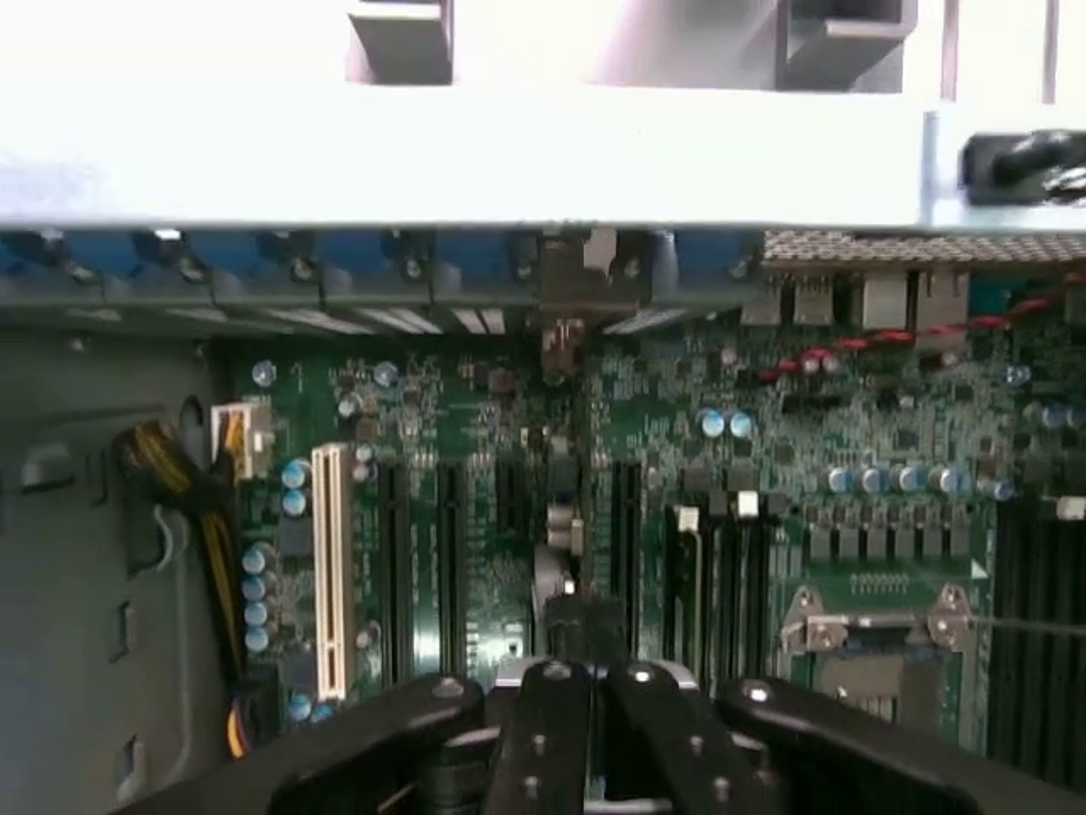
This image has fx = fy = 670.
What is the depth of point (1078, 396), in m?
0.245
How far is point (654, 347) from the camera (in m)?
0.237
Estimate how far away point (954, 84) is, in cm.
25.6
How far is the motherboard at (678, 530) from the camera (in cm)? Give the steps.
Real span: about 27.4 cm
Endpoints: (244, 528), (995, 532)
Span in the image = sqrt((995 - 244)^2 + (532 - 528)^2) = 751 px
Distance = focal length * real span / span in the image = 670 * 27.4 / 751 = 24.4 cm
